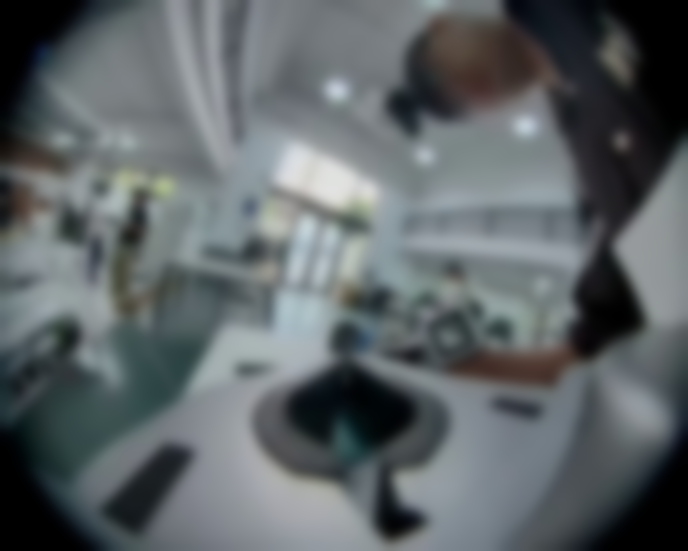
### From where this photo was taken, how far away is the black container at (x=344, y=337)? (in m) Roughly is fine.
Approximately 0.6 meters

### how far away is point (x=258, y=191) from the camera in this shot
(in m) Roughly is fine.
Approximately 3.6 meters

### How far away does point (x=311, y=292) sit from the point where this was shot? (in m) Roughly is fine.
Approximately 5.0 meters

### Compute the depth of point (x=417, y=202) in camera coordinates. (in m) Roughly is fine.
Approximately 5.5 meters

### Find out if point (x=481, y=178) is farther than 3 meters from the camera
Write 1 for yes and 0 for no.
1

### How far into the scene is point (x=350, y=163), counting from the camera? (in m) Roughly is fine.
Approximately 4.7 meters

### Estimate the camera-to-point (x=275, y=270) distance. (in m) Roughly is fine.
Approximately 4.2 meters

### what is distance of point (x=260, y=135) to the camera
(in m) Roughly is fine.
Approximately 3.2 meters

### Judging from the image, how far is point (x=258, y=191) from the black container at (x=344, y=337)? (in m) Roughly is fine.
Approximately 4.4 meters

